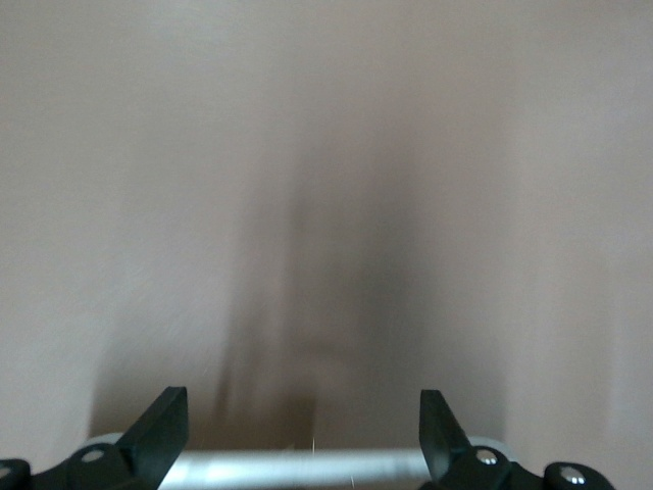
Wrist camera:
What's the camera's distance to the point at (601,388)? 41.1 centimeters.
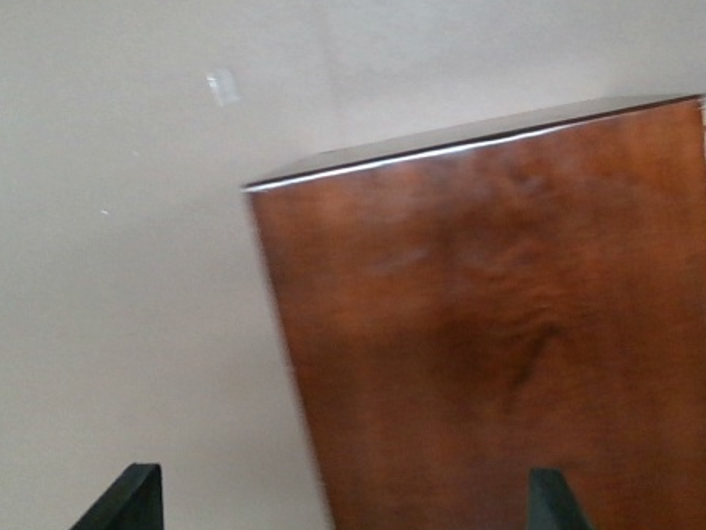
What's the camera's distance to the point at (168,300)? 60.0 centimeters.
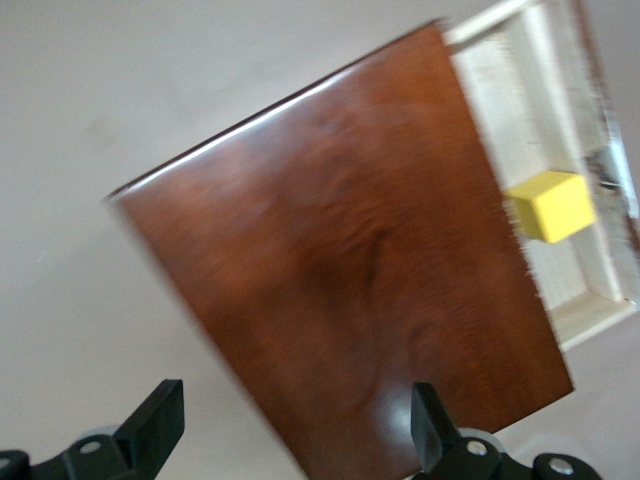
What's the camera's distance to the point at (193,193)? 26.7 centimeters.
